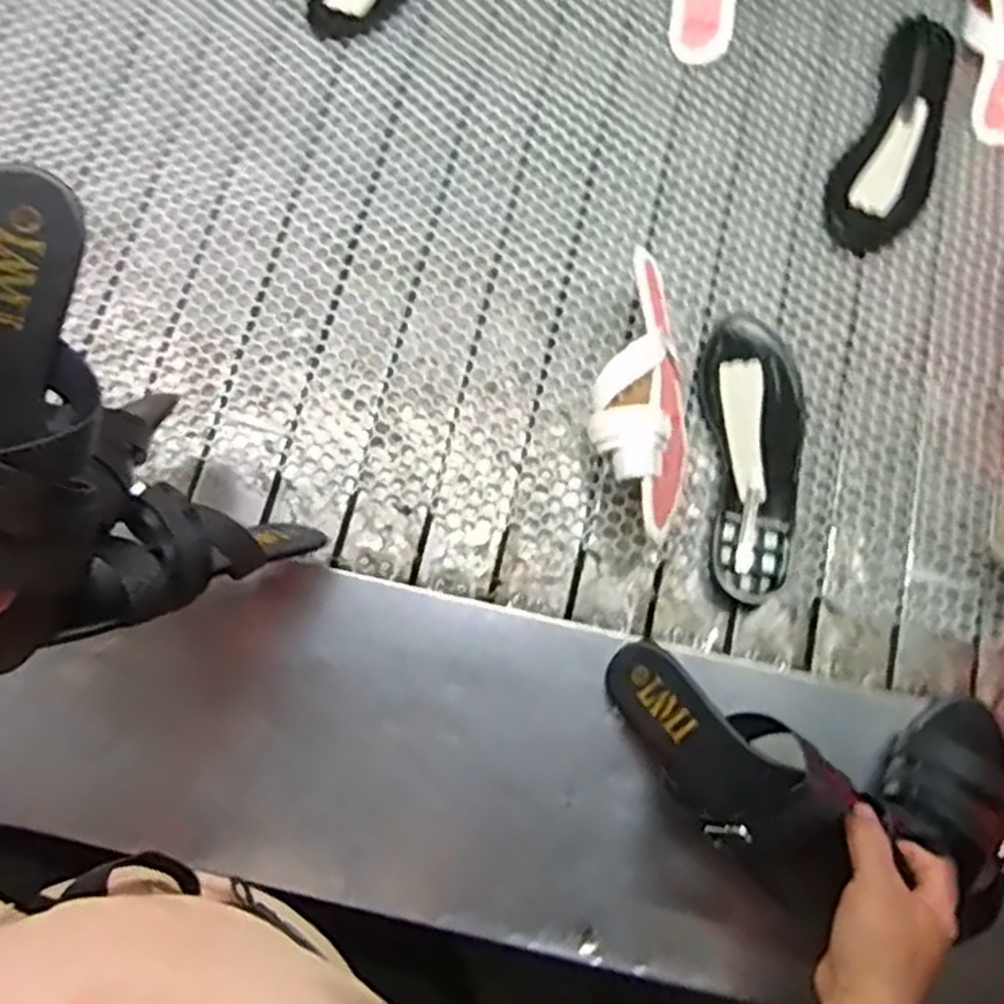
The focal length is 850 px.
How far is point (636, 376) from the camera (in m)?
0.660
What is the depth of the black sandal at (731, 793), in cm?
60.9
